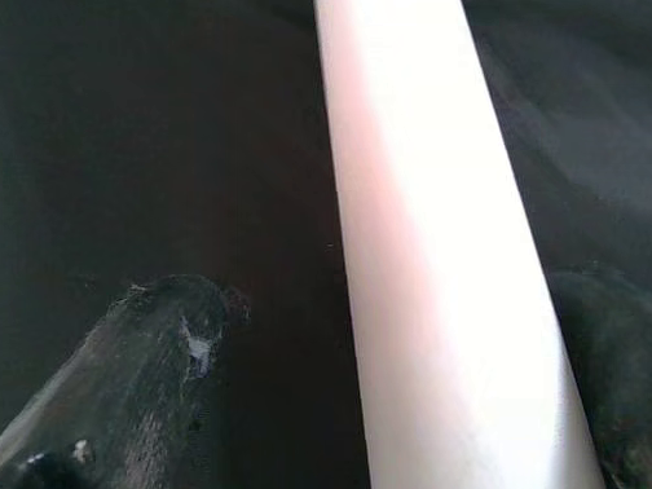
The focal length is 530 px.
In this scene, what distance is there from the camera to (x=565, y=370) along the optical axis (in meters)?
0.074

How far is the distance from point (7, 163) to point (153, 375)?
10.8 cm

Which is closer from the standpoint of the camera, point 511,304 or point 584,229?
point 511,304

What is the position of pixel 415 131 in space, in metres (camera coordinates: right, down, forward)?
(0.016, -0.020, 0.091)

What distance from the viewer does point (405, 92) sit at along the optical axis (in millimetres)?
96

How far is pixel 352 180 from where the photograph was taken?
9.5 centimetres

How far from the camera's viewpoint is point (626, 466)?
66 mm

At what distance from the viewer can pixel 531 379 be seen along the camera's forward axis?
7.0 cm

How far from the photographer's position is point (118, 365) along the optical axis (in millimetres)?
64

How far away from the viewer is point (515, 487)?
65 millimetres

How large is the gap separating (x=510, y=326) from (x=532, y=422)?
13 millimetres

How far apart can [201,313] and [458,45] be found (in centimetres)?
7.2

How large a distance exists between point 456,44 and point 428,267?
0.051 metres

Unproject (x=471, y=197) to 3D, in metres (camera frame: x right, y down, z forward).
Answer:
(0.024, -0.008, 0.085)

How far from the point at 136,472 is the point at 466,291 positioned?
0.050 meters

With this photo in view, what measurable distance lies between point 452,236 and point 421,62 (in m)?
0.038

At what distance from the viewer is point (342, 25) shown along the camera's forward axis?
0.110 m

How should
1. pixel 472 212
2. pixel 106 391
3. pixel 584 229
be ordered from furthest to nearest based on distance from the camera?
1. pixel 584 229
2. pixel 472 212
3. pixel 106 391

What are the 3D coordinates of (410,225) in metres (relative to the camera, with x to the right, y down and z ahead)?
(0.014, -0.003, 0.083)

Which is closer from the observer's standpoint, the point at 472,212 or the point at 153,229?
the point at 472,212

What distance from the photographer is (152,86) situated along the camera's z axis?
0.148m

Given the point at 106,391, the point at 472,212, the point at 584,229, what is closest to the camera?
the point at 106,391

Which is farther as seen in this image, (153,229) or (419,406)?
(153,229)
